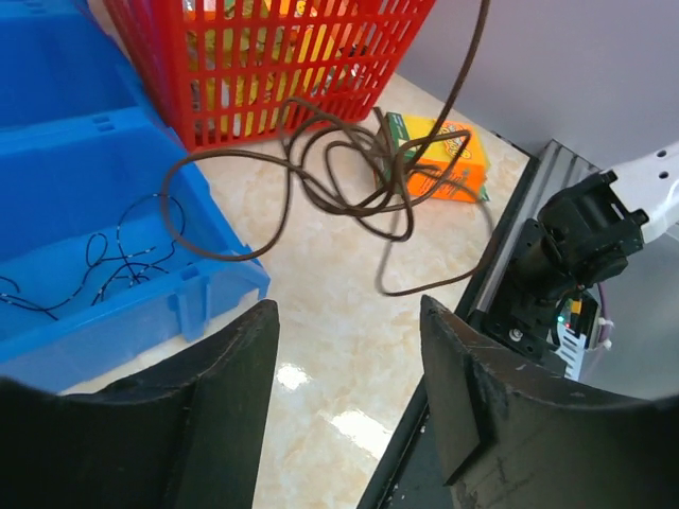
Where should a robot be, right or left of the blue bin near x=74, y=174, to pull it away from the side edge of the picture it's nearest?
right
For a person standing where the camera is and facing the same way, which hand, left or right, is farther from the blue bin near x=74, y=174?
right
